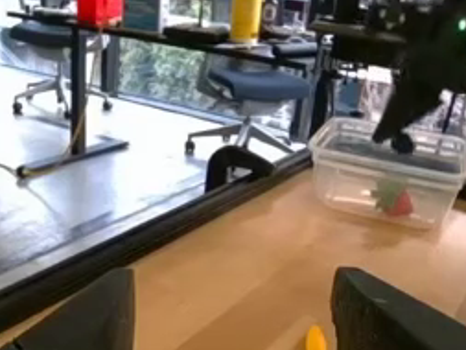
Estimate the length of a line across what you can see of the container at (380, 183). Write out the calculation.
Actual span ≈ 14.5 cm
Opposite edges: (314, 159), (461, 186)
Span in the image = sqrt((461 - 314)^2 + (186 - 159)^2) = 149 px
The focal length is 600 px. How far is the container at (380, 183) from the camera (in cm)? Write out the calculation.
Depth = focal length * actual span / span in the image = 600 * 14.5 / 149 = 58.4 cm
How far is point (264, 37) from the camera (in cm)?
243.0
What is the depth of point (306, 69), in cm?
204.5
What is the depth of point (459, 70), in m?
0.553
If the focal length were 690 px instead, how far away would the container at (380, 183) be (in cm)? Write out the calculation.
Depth = focal length * actual span / span in the image = 690 * 14.5 / 149 = 67.1 cm
